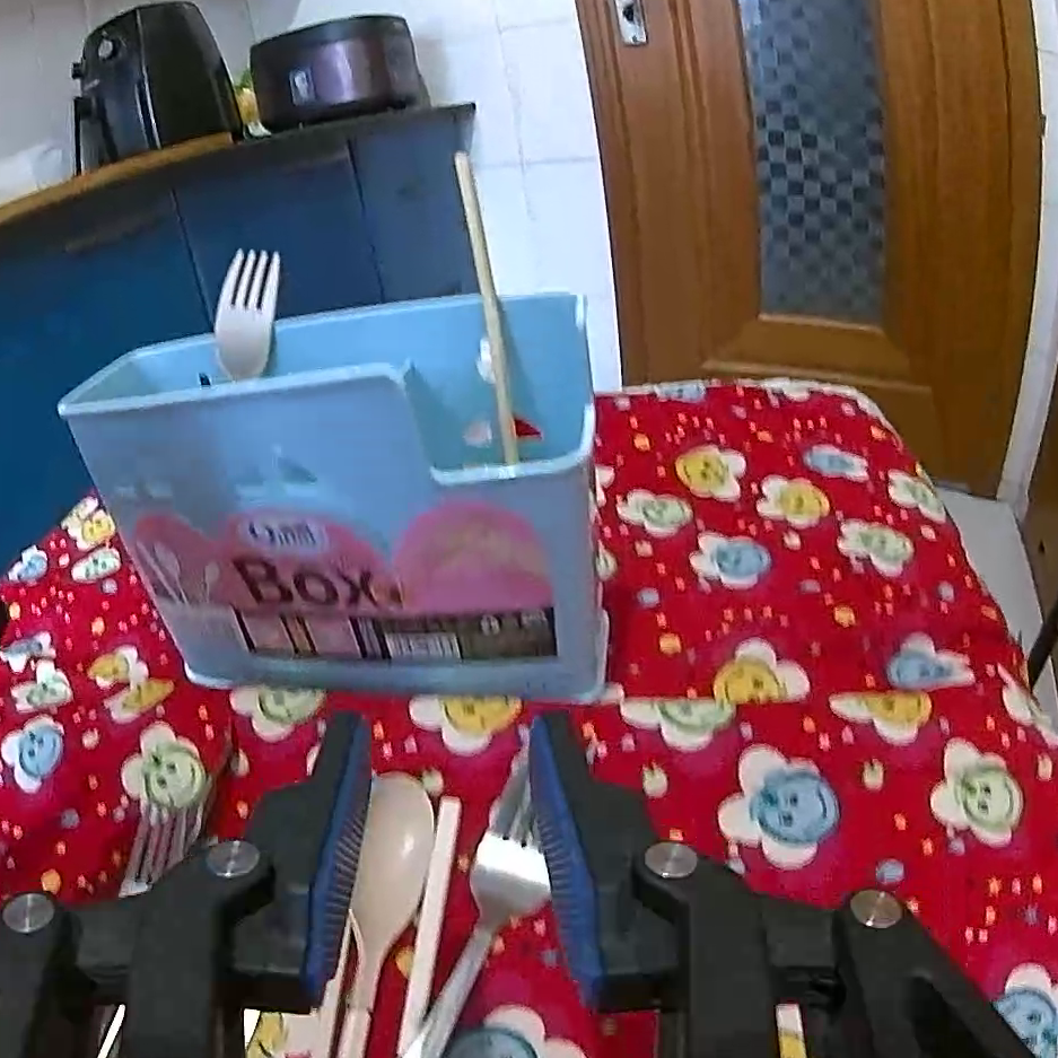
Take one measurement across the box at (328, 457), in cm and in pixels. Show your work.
True span ≈ 14.4 cm
Edges: (321, 315), (341, 687)
Span in the image = sqrt((341 - 321)^2 + (687 - 315)^2) = 373 px
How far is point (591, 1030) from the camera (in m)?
0.15
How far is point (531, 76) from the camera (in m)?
1.12
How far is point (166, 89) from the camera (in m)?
0.81
